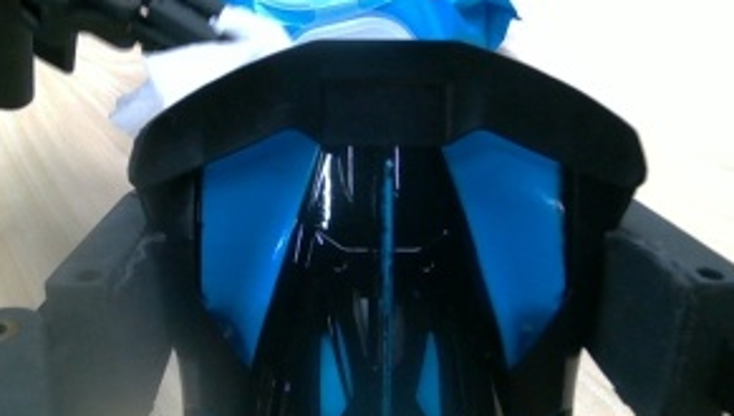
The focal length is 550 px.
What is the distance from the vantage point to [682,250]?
7.5 cm

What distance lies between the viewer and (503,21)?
0.360 m

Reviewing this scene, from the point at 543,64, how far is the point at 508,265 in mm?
315

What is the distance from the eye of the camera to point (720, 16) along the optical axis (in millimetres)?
384

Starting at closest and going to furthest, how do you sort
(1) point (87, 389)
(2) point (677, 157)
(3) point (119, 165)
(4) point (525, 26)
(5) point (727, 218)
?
1. (1) point (87, 389)
2. (5) point (727, 218)
3. (2) point (677, 157)
4. (3) point (119, 165)
5. (4) point (525, 26)

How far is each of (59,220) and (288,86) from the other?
287 millimetres

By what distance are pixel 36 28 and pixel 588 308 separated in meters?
0.186

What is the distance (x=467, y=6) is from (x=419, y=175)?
0.940ft

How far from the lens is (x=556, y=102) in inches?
2.86

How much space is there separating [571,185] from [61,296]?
0.068 meters

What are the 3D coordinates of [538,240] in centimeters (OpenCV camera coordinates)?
(2.4, 0.5, 8.0)

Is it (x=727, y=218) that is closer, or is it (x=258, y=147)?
(x=258, y=147)

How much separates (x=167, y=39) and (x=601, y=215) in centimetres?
16.0

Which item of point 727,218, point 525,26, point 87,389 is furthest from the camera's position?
point 525,26

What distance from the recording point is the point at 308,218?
79mm

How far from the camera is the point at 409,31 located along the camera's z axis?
335 mm

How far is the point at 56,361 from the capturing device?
6.2 centimetres

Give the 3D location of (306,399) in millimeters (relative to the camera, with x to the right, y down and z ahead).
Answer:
(-9, 29, 85)

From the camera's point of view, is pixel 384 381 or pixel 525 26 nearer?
pixel 384 381

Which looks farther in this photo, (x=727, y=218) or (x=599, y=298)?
(x=727, y=218)

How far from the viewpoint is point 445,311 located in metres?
0.085

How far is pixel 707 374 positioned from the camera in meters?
0.072

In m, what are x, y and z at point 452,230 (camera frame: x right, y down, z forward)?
(0.012, 0.003, 0.082)
